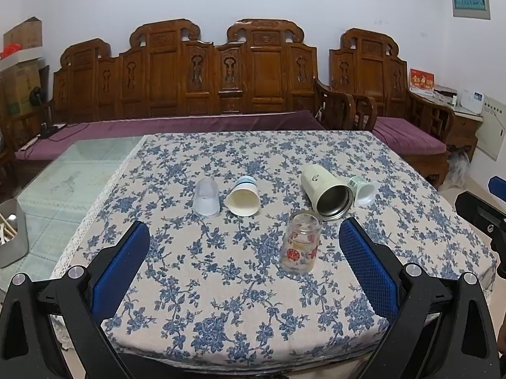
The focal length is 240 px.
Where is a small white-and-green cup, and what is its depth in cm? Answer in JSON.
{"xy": [363, 190], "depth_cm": 51.7}
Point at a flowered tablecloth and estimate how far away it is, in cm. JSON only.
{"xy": [230, 309], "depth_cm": 30.7}
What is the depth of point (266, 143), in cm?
85.7
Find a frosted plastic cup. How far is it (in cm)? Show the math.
Position in the image: (207, 197)
Edges: (193, 198), (219, 195)
Size in the image = √((219 − 193)² + (198 − 195)²) = 26 px
Real size ≈ 5.6 cm
Distance from the camera = focal length × real size ÷ size in the image = 240 × 5.6 ÷ 26 = 51.7 cm
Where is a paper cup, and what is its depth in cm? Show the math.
Position in the image: (244, 197)
Edges: (232, 188), (260, 207)
Size in the image = √((260 − 232)² + (207 − 188)²) = 34 px
Real size ≈ 7.4 cm
Distance from the camera = focal length × real size ÷ size in the image = 240 × 7.4 ÷ 34 = 52.2 cm
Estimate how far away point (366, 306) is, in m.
0.290
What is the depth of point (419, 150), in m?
1.076
